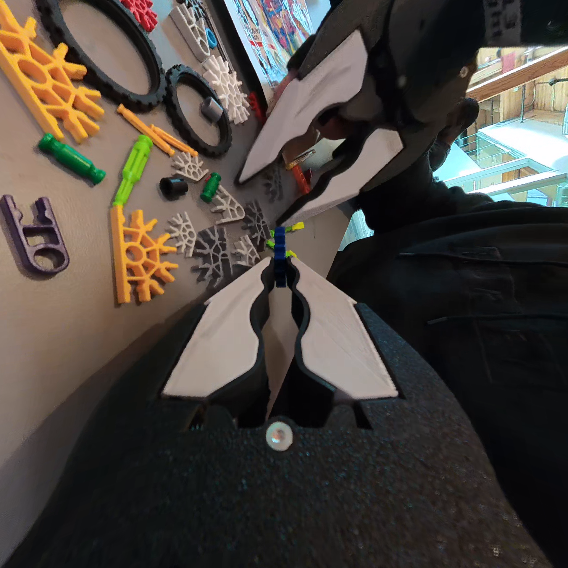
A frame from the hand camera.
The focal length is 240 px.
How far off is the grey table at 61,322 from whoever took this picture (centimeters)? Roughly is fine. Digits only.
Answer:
8
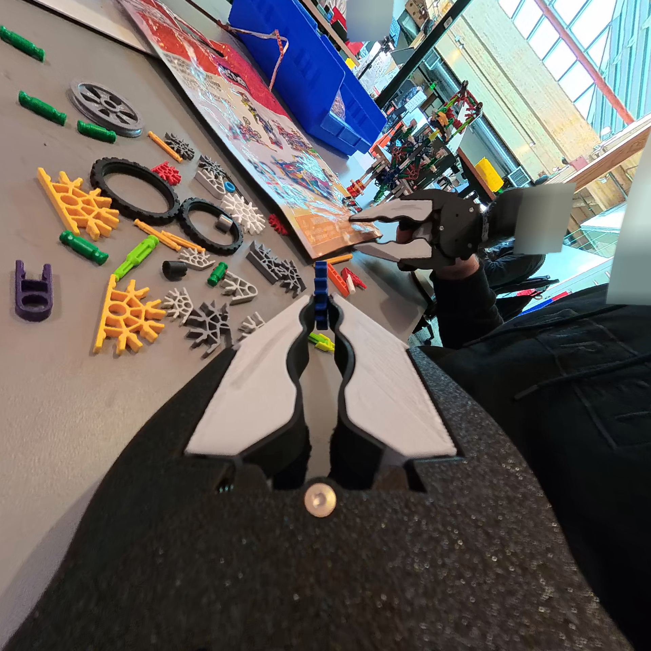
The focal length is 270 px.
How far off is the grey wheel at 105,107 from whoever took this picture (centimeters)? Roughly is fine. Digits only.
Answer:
18
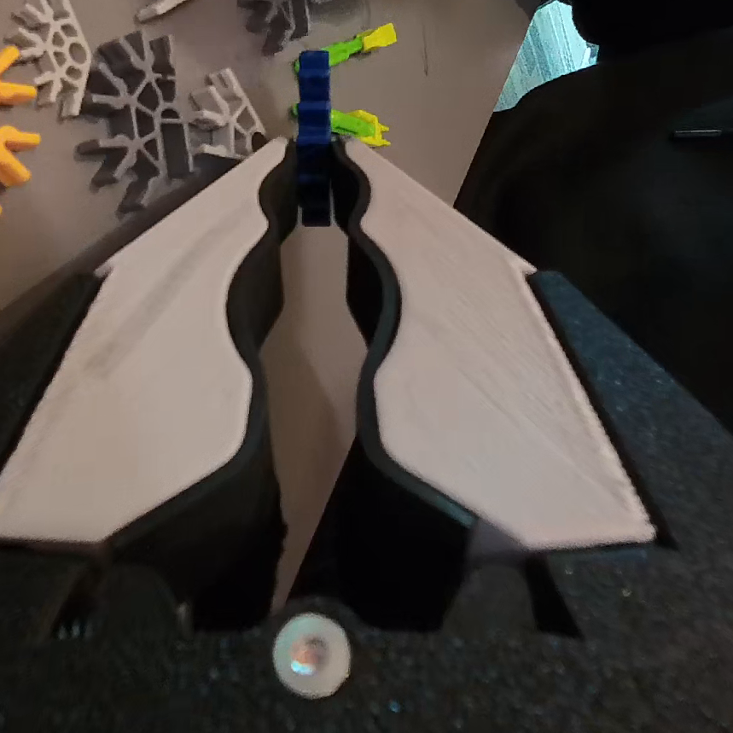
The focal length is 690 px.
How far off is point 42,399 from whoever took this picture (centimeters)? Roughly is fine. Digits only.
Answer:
8
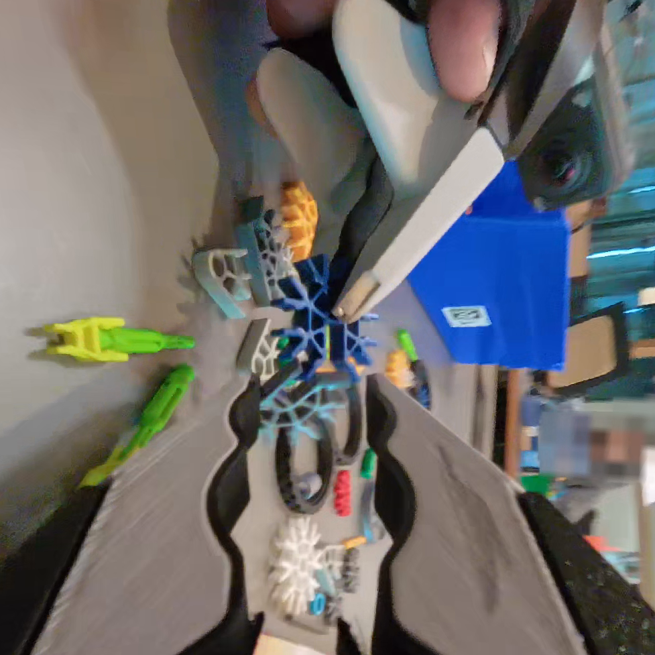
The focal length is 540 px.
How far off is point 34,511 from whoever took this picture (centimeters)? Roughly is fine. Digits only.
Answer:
10
